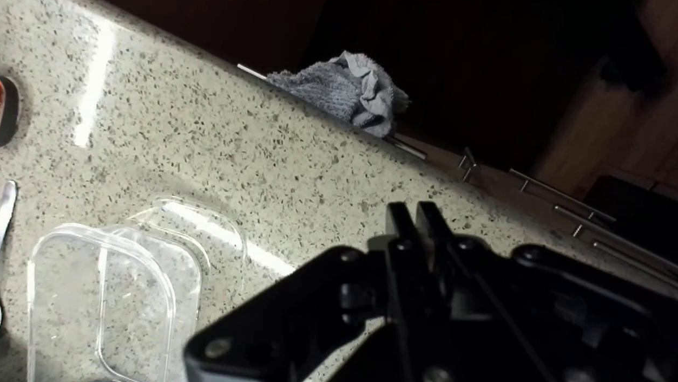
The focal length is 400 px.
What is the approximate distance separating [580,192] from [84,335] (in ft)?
3.51

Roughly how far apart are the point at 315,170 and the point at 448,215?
104 millimetres

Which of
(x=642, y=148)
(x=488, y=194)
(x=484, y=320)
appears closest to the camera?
(x=484, y=320)

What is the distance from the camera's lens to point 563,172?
1.01 m

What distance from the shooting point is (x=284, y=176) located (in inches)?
12.14

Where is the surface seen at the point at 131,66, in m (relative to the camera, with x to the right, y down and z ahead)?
(-0.166, -0.099, 0.321)

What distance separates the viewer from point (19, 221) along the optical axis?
38.1 cm

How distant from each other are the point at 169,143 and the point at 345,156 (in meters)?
0.15

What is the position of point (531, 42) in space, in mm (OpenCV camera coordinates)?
(473, -364, 971)

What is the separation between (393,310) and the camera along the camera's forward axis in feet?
0.30

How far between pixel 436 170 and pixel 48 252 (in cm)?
36.4

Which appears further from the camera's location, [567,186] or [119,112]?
[567,186]

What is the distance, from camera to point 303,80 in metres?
0.36

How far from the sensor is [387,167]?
0.29m

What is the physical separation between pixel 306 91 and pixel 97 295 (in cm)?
27.3

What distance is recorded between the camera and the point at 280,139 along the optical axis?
11.94 inches

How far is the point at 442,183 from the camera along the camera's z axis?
0.934 ft

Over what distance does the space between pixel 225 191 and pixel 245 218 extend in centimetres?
2.7

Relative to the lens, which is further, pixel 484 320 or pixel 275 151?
pixel 275 151

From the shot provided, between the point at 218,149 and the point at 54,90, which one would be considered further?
the point at 54,90

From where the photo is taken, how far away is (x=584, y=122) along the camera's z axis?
3.202 ft

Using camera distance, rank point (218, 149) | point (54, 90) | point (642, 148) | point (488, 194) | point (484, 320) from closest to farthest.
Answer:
point (484, 320) → point (488, 194) → point (218, 149) → point (54, 90) → point (642, 148)

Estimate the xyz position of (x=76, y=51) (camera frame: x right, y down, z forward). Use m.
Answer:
(-0.216, -0.115, 0.330)
